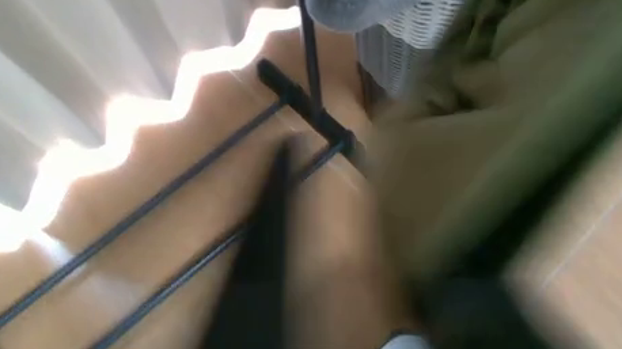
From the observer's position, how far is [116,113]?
2.890 feet

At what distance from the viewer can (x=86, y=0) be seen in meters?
0.70

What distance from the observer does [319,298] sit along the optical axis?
2.483ft

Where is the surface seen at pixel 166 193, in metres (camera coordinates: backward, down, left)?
(-0.849, 0.036, 0.280)

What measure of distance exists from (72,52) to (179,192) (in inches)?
12.12

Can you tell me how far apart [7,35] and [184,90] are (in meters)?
0.35

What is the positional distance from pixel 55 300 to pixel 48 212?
0.18m

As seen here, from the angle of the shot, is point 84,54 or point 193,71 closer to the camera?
point 84,54

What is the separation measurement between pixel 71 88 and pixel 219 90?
283 mm

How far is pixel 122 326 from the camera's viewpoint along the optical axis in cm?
75.7

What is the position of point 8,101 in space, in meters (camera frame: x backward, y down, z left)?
(-0.726, -0.123, 0.507)

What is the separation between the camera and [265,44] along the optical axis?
0.97 m

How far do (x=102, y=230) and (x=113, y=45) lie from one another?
1.134 feet

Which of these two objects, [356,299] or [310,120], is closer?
[356,299]

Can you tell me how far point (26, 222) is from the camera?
2.789 ft

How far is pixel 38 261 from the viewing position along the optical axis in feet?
2.67

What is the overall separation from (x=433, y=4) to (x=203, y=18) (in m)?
0.52

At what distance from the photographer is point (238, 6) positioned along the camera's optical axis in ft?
2.99

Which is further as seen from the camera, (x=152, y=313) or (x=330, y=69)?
(x=330, y=69)

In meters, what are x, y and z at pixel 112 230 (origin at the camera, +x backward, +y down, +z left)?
(-0.826, 0.104, 0.375)

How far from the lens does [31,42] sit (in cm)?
68.2
